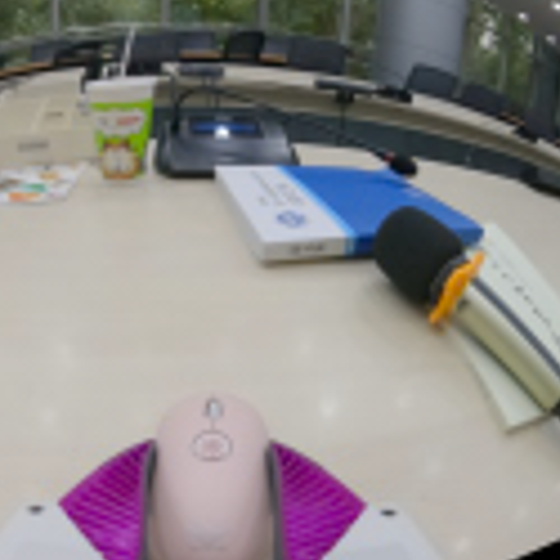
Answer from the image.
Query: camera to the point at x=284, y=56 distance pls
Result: approximately 329.9 cm
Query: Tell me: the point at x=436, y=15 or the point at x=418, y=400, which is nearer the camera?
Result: the point at x=418, y=400
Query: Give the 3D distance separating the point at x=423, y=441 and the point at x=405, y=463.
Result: approximately 2.3 cm
